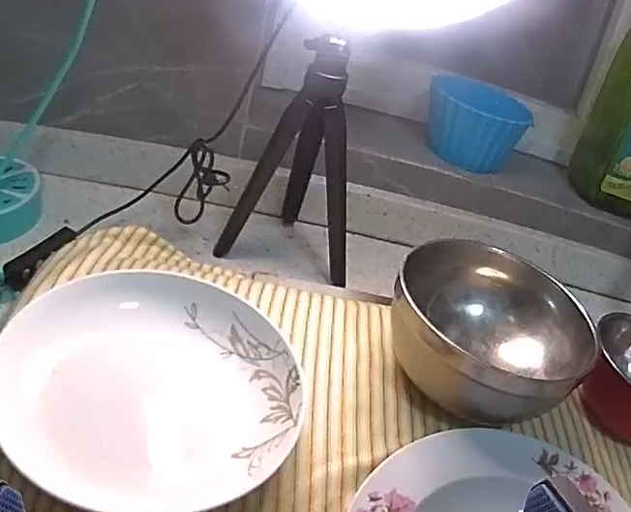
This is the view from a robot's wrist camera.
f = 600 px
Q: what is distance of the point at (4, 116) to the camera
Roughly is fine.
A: Around 53 centimeters.
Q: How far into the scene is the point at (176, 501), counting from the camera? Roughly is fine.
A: It's about 26 centimeters away.
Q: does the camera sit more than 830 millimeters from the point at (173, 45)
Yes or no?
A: No
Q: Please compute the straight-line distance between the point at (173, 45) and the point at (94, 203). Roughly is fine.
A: It comes to 16 centimeters.
